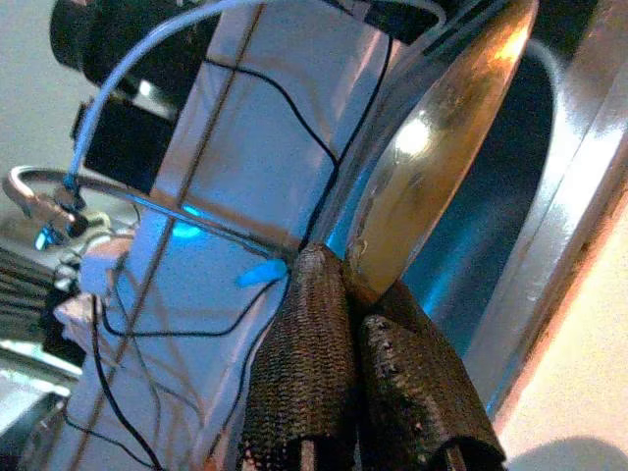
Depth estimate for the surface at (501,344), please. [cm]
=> 11.9 centimeters
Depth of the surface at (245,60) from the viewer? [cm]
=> 51.7 centimeters
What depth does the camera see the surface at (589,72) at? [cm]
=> 13.6 centimeters
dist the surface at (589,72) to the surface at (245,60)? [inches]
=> 17.9 inches
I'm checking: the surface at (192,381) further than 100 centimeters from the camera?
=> no
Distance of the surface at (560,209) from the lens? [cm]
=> 11.9 centimeters
